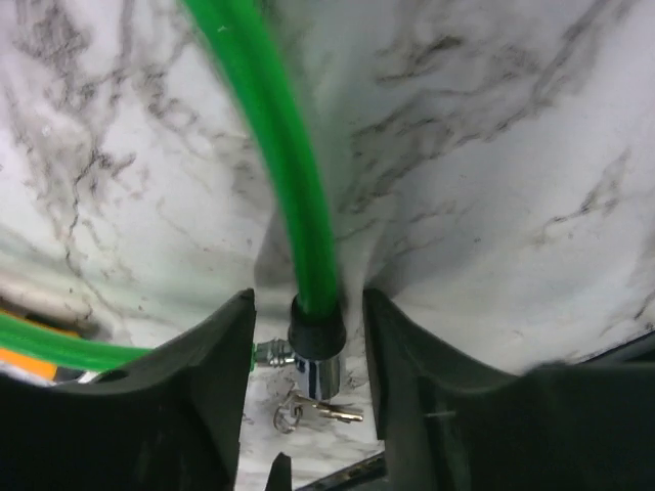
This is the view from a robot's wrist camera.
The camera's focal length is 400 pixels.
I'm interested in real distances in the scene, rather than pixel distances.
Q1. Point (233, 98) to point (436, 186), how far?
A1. About 5.9 cm apart.

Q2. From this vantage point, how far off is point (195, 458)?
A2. The depth is 8.0 cm.

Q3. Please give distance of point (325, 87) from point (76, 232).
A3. Looks like 11.5 cm.

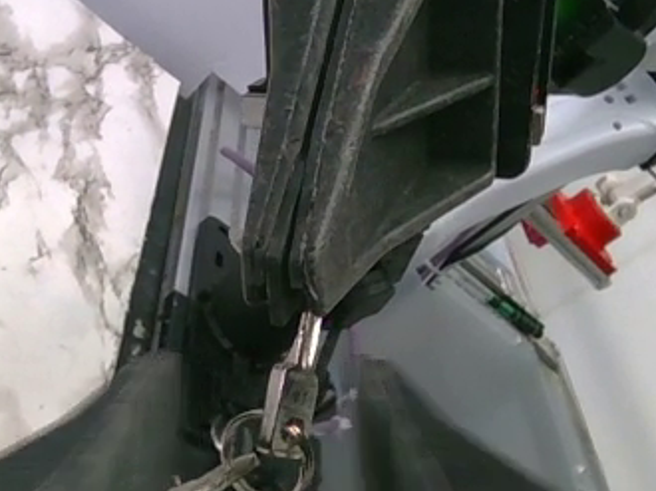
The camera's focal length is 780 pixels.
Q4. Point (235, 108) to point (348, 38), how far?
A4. About 59.4 cm apart.

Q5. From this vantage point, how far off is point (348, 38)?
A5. The depth is 14.3 cm.

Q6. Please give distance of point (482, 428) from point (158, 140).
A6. Looks like 39.4 cm.

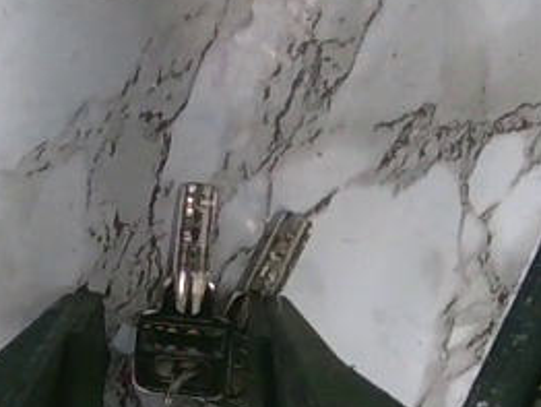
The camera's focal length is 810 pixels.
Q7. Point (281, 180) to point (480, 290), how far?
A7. About 5.0 cm apart.

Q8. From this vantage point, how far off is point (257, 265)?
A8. The depth is 15.8 cm.

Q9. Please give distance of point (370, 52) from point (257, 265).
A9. Looks like 4.6 cm.

